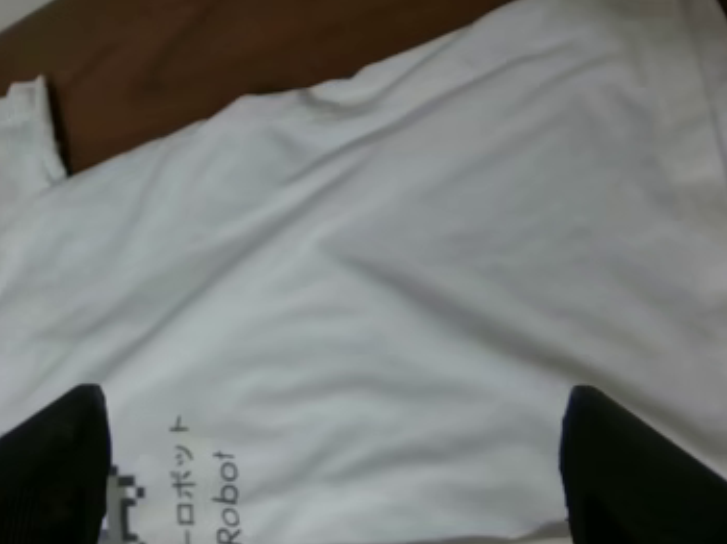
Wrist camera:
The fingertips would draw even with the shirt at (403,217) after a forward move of 235 millimeters.
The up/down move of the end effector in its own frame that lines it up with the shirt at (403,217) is 82 millimeters down.
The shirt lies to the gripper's right.
